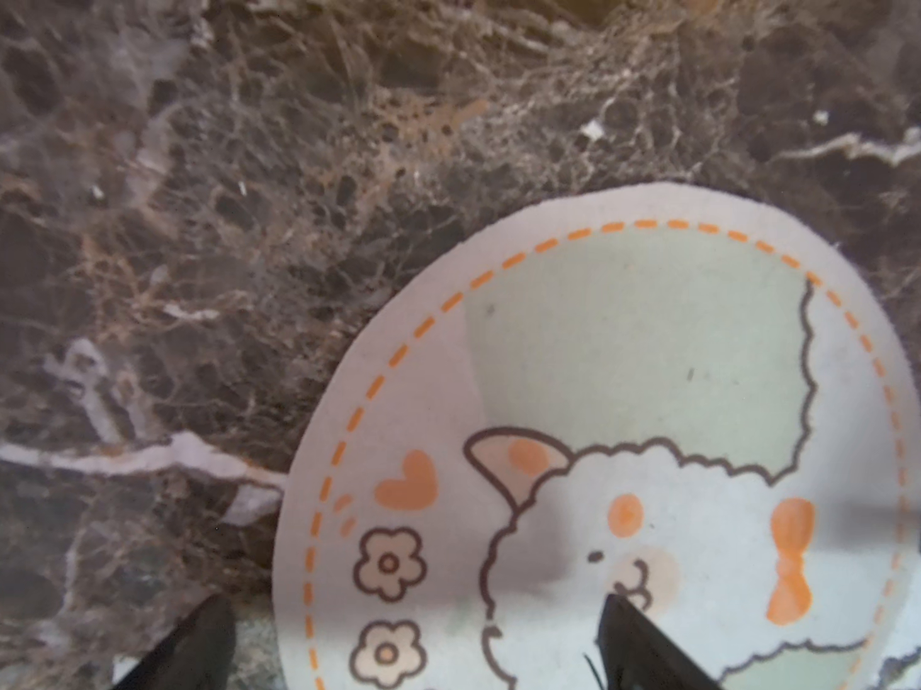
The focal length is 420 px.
> Let me know the depth of the ringed unicorn coaster at x=622, y=407. In millimetres, please. Answer in a sentence.
I'd estimate 99 mm.
> In this picture, the ringed unicorn coaster at x=622, y=407 is left of the gripper or right? Tell me briefly.
right
